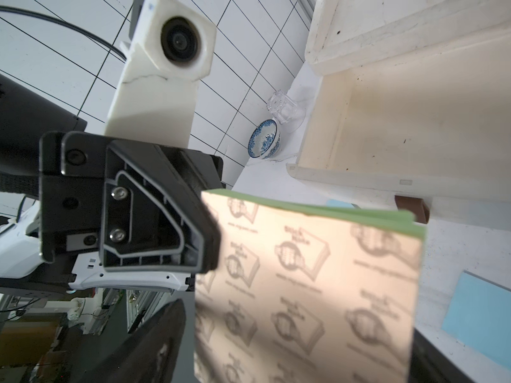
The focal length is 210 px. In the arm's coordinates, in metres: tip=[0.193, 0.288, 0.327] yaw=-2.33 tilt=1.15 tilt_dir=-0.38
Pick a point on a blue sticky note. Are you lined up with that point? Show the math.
Blue sticky note: at (497, 321)
Spot straight below the gripper: (278, 313)
Gap right in the image ≈ 0.082 m
Gap up in the image ≈ 0.006 m (measured in the arm's xy plane; from this camera angle, the point appears below the landing spot)
Image right, in the arm's axes = (cos(yaw), sin(yaw)) = (cos(-2.33), sin(-2.33)) = (-0.688, -0.725)
Image up, in the arm's axes = (-sin(yaw), cos(yaw)) = (0.725, -0.688)
Move = gap right × image right + gap up × image up = 0.082 × (-0.688, -0.725) + 0.006 × (0.725, -0.688) = (-0.052, -0.064) m
New position = tip + move = (0.193, 0.288) + (-0.052, -0.064) = (0.141, 0.224) m
Length of the move = √((-0.052)² + (-0.064)²) = 0.082 m
Lined up (within 0.02 m)? 0.082 ≥ 0.02, so no
